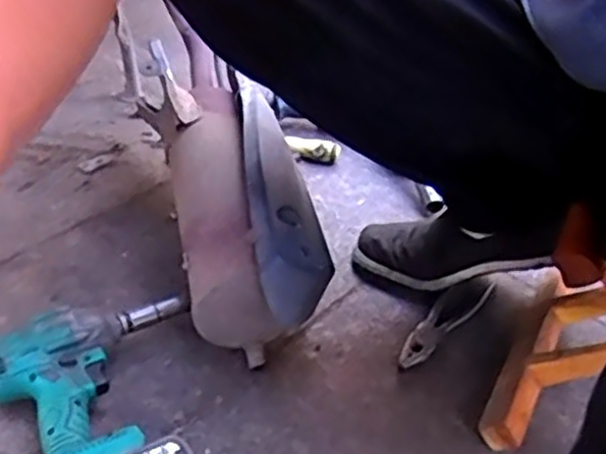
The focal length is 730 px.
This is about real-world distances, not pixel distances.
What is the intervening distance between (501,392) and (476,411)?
1.23 inches

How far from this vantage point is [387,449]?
0.664 metres

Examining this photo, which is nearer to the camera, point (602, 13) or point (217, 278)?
point (602, 13)

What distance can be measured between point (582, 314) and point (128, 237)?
0.523 m

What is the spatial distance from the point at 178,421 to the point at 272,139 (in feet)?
1.009

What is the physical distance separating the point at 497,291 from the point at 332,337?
0.218 meters

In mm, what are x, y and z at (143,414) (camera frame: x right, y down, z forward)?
(-145, 171, 666)

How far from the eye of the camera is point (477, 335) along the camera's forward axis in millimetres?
799

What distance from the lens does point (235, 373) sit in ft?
2.352

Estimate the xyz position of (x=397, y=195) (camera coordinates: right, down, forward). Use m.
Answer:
(0.132, -0.043, 1.019)

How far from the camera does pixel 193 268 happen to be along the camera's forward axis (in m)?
0.712

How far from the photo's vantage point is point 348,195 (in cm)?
99.8

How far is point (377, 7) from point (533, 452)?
422 millimetres

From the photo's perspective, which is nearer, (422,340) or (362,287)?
(422,340)

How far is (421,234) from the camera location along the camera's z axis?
0.868 metres

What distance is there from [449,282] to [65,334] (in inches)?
16.52

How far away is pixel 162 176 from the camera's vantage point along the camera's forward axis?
3.308 ft

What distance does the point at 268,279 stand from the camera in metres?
0.654

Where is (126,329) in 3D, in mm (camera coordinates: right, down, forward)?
(-171, 99, 712)

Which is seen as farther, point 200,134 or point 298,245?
point 200,134

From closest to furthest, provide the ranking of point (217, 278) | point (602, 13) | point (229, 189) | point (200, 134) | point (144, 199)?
point (602, 13)
point (217, 278)
point (229, 189)
point (200, 134)
point (144, 199)

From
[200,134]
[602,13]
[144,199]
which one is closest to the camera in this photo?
[602,13]

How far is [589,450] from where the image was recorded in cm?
32.3
